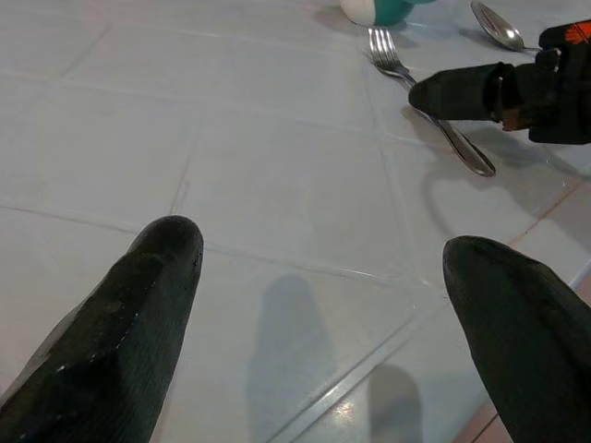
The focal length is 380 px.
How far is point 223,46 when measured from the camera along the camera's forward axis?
307mm

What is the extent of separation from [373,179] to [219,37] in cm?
20.7

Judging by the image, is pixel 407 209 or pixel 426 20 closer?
pixel 407 209

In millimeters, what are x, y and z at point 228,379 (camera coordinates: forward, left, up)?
(127, 24, -55)

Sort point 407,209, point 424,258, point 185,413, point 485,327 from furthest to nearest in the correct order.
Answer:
point 407,209 → point 424,258 → point 185,413 → point 485,327

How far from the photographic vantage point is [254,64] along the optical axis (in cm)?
28.8

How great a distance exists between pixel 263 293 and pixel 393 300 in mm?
54

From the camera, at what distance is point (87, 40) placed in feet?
0.988

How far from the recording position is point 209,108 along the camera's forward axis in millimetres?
243

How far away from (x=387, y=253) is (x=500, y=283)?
0.314 ft

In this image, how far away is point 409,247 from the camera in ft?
0.573

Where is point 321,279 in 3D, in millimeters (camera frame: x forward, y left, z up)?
(159, -10, -26)

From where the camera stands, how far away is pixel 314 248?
169 mm

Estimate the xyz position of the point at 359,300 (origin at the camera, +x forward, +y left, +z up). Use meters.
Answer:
(0.154, -0.025, -0.034)

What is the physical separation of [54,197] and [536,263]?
19.8cm

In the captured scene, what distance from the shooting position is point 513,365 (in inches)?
2.78

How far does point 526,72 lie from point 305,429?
0.195 metres

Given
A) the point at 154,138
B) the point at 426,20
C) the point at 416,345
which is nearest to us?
the point at 416,345

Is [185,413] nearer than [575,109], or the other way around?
[185,413]

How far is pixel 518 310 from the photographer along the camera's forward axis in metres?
0.070

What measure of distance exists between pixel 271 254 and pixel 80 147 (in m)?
0.130

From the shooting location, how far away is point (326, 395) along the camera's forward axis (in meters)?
0.127

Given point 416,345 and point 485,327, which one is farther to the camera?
point 416,345
